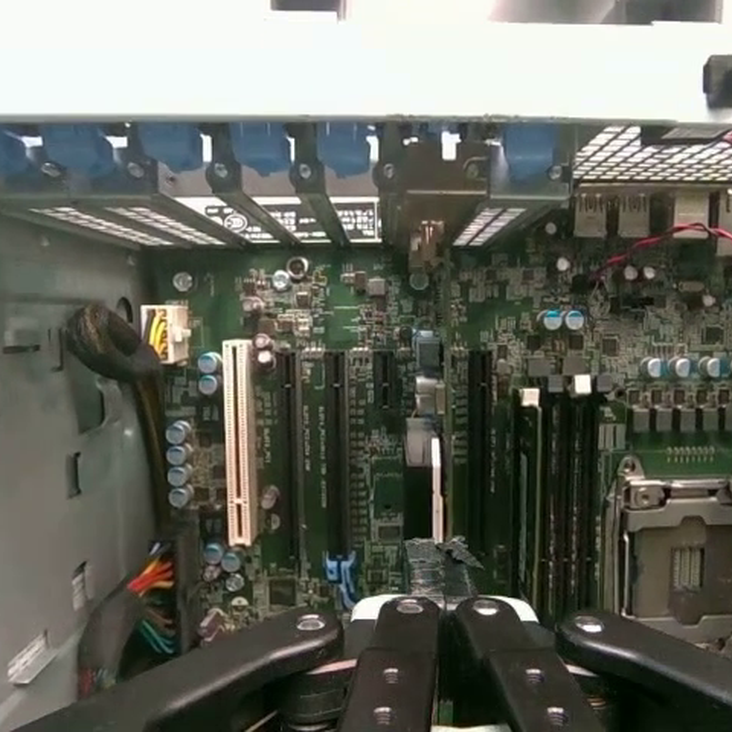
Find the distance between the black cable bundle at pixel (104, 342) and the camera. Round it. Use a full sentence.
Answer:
The camera sees the black cable bundle at pixel (104, 342) at a depth of 19 centimetres.
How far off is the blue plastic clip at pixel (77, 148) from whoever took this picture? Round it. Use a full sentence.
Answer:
Relative to the camera, the blue plastic clip at pixel (77, 148) sits at a depth of 13 centimetres.
